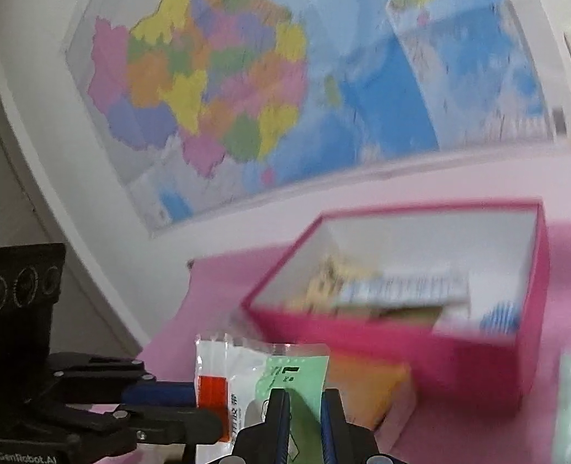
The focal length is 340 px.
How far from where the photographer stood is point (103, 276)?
4.568 feet

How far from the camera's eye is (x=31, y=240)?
1.181 metres

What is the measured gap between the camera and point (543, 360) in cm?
21.5

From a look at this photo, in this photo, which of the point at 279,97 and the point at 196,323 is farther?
the point at 196,323

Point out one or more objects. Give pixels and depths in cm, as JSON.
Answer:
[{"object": "large coloured map", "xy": [293, 73], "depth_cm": 41.5}]

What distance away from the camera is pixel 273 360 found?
131mm

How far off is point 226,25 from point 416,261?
0.422 metres

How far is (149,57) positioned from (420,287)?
1.947ft

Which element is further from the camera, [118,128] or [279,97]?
[118,128]

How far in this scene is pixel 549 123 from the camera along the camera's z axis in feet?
0.854

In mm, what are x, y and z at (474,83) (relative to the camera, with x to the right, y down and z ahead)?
(189, -168, 294)

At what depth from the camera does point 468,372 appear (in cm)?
19.4

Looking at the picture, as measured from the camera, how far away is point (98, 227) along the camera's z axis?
1134 millimetres

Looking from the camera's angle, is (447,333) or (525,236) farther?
(525,236)

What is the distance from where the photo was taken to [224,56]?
0.458 metres

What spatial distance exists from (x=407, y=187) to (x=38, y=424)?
1.401 feet

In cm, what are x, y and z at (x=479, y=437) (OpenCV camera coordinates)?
(14.7, 14.7, 18.8)

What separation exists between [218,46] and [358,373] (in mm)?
474
